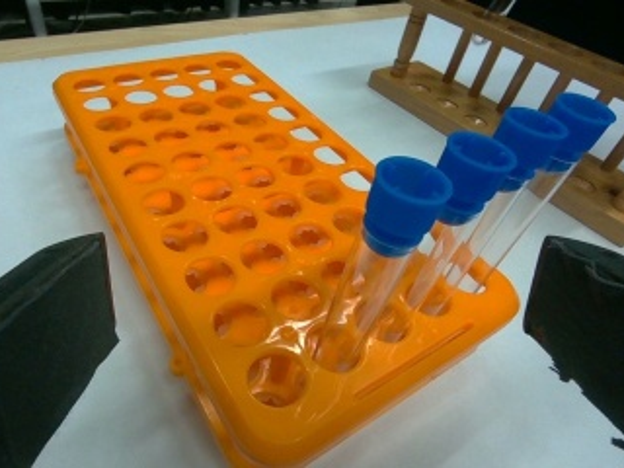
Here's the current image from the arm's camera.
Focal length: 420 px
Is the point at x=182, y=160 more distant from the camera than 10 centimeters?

yes

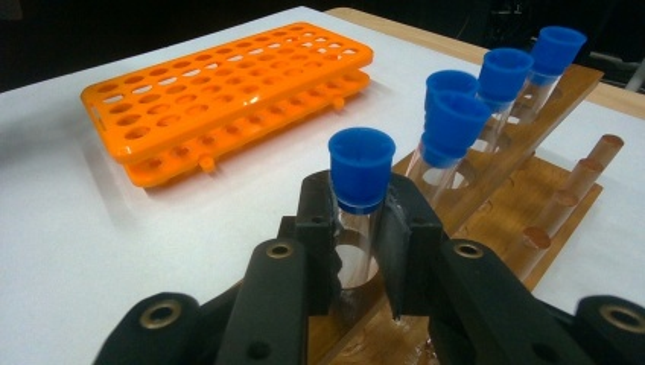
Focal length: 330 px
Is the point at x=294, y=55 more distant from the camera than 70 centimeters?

no

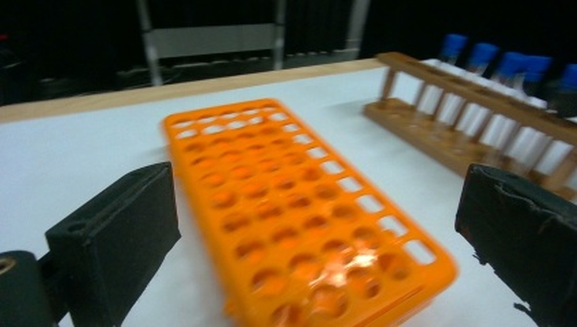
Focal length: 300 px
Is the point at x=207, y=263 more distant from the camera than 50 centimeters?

no

